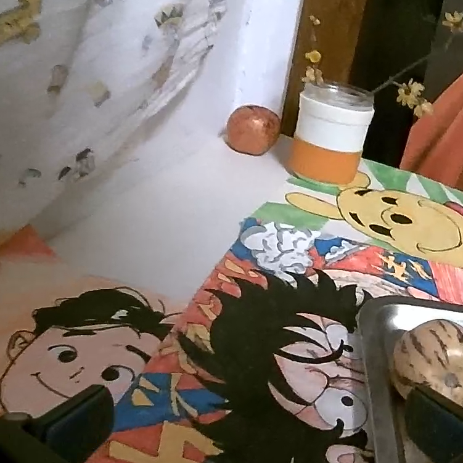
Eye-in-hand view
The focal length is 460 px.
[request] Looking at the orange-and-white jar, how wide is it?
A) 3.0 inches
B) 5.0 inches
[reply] A) 3.0 inches
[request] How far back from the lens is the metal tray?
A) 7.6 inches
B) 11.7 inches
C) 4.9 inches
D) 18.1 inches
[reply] B) 11.7 inches
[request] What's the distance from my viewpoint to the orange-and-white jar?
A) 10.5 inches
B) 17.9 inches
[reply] B) 17.9 inches
